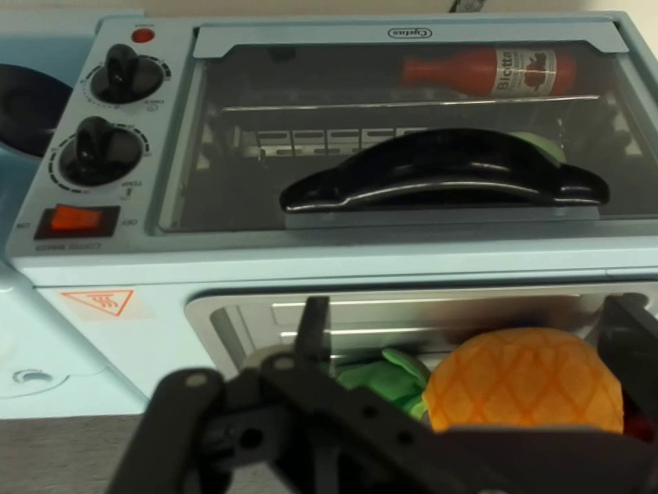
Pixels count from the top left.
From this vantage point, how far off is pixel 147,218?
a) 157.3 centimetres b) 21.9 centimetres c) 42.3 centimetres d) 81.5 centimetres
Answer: b)
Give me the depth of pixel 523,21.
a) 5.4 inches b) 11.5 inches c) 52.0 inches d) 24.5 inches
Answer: b)
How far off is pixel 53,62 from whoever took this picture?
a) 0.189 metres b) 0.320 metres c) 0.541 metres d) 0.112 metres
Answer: b)
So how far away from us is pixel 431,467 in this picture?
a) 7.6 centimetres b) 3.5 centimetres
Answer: a)
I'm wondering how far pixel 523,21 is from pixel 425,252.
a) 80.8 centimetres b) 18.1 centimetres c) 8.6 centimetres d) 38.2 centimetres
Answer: b)
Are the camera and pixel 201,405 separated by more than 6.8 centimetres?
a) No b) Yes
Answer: b)
